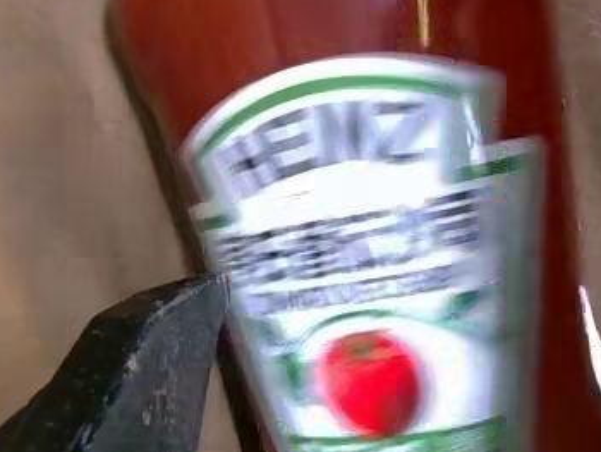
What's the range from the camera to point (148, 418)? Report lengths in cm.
7.6
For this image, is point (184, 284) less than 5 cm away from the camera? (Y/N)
N
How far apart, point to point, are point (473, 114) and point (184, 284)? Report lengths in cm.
4.2
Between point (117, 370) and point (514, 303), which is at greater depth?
point (514, 303)
